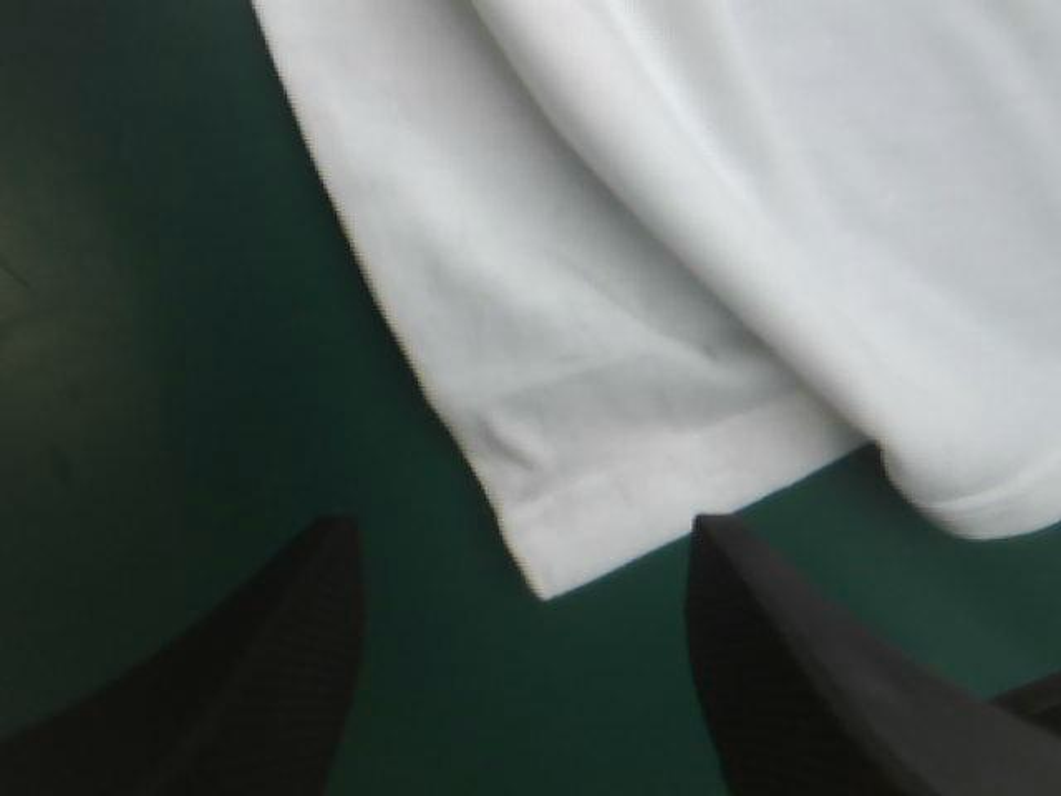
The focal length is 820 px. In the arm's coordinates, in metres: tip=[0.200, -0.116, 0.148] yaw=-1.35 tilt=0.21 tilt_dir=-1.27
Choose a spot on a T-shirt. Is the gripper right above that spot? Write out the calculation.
T-shirt: pixel (663, 249)
Spot straight below the gripper: (467, 406)
Gap right in the picture ≈ 0.045 m
Gap up in the picture ≈ 0.031 m
Picture right, in the arm's axes = (cos(yaw), sin(yaw)) = (cos(-1.35), sin(-1.35)) = (0.219, -0.976)
Picture up, in the arm's axes = (-sin(yaw), cos(yaw)) = (0.976, 0.219)
Move = gap right × picture right + gap up × picture up = 0.045 × (0.219, -0.976) + 0.031 × (0.976, 0.219) = (0.040, -0.037) m
New position = tip + move = (0.200, -0.116) + (0.040, -0.037) = (0.240, -0.153) m
Length of the move = √(0.040² + (-0.037)²) = 0.054 m
Lined up (within 0.02 m)? 0.054 ≥ 0.02, so no
